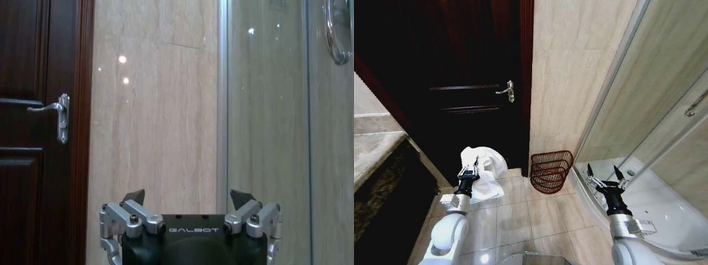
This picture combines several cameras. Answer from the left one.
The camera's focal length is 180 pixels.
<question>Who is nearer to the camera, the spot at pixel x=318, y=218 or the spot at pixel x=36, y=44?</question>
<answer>the spot at pixel x=318, y=218</answer>
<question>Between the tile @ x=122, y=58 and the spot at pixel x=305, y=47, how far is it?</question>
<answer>0.596 m</answer>
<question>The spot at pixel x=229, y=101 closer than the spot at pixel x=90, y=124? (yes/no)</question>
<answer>no</answer>
